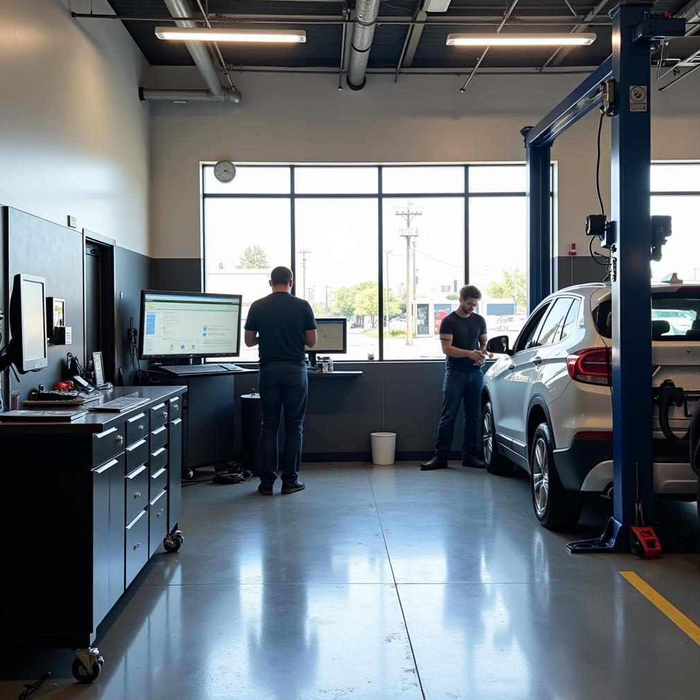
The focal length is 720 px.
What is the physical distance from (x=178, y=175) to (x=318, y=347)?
7.72 feet

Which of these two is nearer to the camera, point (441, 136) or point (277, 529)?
point (277, 529)

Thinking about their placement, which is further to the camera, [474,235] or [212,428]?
[474,235]

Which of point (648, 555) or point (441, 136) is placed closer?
point (648, 555)

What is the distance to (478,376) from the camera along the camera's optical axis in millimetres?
7001

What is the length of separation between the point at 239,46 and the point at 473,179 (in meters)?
2.76

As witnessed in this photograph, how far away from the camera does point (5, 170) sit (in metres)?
4.01

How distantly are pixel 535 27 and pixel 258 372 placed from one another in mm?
4256

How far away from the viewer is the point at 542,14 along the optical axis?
6746 mm

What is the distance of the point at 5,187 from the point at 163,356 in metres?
2.65

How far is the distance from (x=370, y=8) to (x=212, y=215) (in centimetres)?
296

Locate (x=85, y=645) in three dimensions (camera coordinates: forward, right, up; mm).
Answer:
(2718, -993, -1109)

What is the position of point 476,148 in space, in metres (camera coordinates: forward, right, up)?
(7.67, 1.34, 2.14)

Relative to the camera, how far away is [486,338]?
7051mm

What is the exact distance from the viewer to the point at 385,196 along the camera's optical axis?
7775mm

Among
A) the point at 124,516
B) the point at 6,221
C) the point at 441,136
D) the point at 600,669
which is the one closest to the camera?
the point at 600,669

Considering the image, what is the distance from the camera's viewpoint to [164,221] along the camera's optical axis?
758cm

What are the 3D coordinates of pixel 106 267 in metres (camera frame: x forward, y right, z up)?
(6.09, -2.05, 0.69)

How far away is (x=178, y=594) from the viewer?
11.8 feet

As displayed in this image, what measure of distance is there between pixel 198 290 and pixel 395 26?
3239 millimetres

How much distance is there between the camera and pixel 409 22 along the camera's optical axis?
6.06 m

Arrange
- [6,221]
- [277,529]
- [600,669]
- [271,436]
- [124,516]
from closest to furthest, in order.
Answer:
[600,669] < [124,516] < [6,221] < [277,529] < [271,436]

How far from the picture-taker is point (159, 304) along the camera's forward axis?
6413mm
